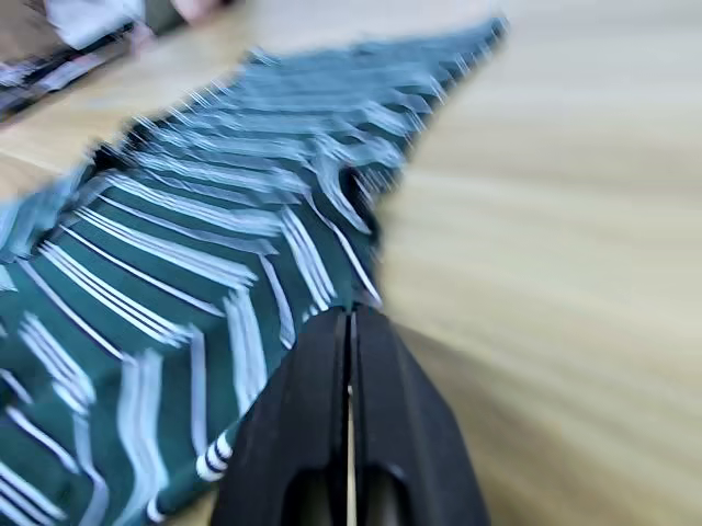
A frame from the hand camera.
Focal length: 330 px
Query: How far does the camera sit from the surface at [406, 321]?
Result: 12.6 cm
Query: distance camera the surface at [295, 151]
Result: 22.6 cm
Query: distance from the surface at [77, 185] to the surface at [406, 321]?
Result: 32.2 cm
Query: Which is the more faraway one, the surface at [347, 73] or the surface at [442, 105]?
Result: the surface at [347, 73]
